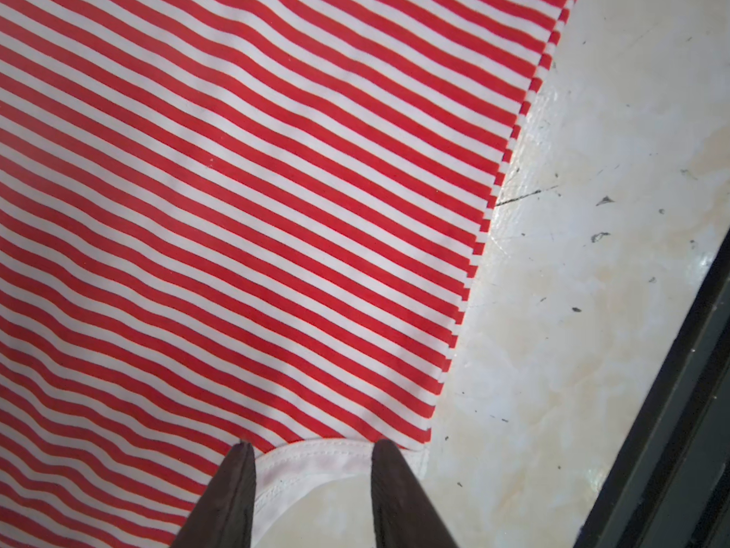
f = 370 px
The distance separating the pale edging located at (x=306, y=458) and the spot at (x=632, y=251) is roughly 166 mm.
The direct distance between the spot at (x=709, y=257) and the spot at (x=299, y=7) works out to 204 mm.
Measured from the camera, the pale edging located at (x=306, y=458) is 164 mm away.
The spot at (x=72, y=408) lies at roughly 143 mm from the camera.
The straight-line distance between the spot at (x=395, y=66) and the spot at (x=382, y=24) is 16 mm.
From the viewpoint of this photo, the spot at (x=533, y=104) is 166 mm away.
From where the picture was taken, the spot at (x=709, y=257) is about 187 mm away.
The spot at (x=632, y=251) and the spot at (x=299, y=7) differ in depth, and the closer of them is the spot at (x=299, y=7).
